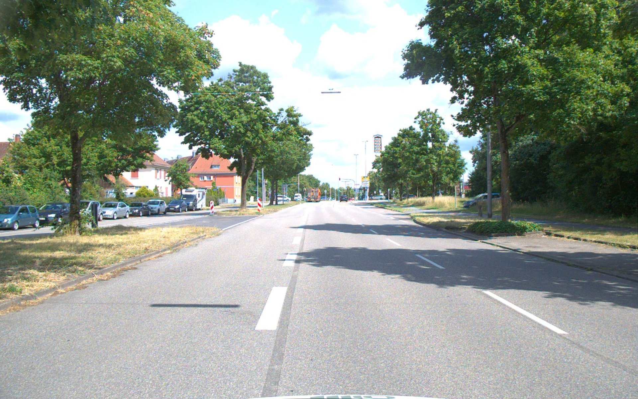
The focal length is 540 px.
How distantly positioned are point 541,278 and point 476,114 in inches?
571

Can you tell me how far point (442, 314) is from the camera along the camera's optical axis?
7.48m

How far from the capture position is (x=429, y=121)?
7455 cm

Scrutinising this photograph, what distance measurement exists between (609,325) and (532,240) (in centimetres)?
1314

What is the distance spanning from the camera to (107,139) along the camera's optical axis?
17.5 metres

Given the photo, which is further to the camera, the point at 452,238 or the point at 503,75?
the point at 452,238

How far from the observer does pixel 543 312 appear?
7.69 m

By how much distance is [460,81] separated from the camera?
26.6 meters

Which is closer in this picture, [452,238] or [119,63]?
[119,63]

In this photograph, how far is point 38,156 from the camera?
4104cm

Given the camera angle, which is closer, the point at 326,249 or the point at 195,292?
the point at 195,292

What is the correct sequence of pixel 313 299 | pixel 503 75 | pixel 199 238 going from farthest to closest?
pixel 503 75
pixel 199 238
pixel 313 299

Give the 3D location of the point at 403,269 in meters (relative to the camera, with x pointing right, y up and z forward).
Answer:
(1.82, -1.59, 12.29)

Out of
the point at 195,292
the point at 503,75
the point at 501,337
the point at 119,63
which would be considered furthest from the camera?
the point at 503,75

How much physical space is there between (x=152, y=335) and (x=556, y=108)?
19.6 m

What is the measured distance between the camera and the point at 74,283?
9167 mm

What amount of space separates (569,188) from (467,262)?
22.8 metres

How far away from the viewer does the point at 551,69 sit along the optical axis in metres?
22.6

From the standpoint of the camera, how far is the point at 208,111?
1875 inches

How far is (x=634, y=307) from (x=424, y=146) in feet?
223

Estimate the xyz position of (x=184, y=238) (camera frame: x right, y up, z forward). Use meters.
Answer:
(-4.71, -1.36, 18.03)

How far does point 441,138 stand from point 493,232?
2083 inches

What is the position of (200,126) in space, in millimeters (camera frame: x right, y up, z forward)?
(-10764, 5824, 46754)
